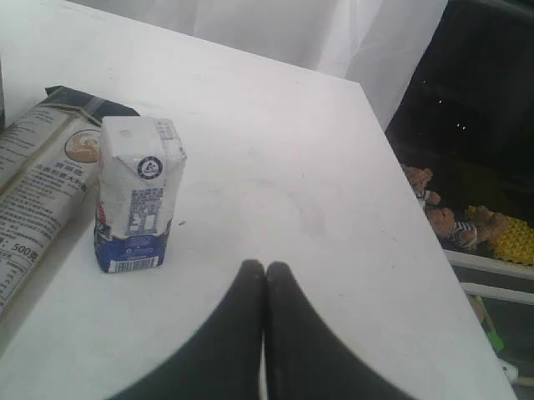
Is the carton located at (x=137, y=193) within a radius of 8 cm around the gripper fingertips?
1) Yes
2) No
Answer: 2
